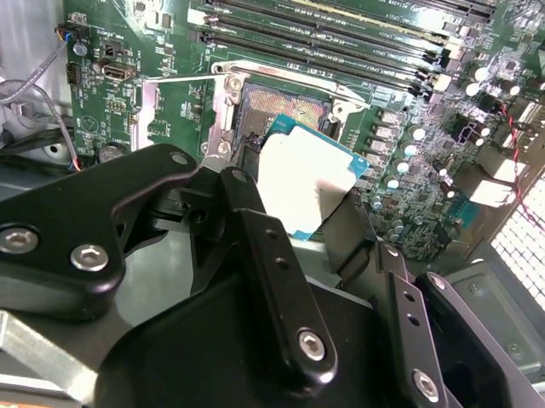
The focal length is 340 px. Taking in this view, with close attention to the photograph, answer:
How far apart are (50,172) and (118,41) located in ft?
0.439

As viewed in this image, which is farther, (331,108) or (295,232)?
(331,108)

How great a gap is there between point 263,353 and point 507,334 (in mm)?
193

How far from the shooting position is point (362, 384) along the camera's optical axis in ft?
0.224

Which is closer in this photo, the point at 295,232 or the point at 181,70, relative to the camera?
the point at 295,232

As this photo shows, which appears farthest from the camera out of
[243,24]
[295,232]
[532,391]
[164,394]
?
[243,24]

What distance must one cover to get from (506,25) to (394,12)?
6.7 centimetres

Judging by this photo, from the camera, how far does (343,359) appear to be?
72 mm

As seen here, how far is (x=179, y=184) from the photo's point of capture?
10.0 centimetres

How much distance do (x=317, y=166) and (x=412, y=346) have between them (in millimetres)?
84

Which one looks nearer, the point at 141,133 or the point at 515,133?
the point at 141,133

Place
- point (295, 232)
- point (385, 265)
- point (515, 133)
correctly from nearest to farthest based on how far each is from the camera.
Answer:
point (385, 265) → point (295, 232) → point (515, 133)

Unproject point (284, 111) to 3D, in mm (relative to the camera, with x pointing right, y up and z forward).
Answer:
(9, 61, 226)

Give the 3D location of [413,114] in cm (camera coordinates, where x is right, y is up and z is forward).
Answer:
(9.6, 5.9, 22.6)

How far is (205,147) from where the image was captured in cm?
24.4

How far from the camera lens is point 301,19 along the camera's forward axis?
19.5 cm

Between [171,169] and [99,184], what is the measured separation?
23 mm

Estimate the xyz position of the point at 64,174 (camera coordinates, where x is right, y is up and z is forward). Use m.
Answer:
(-0.171, 0.023, 0.276)

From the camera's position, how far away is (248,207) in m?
0.098

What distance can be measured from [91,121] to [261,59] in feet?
0.421

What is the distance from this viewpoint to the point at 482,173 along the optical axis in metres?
0.227

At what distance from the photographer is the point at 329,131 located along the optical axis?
235mm

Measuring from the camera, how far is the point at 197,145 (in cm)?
24.4
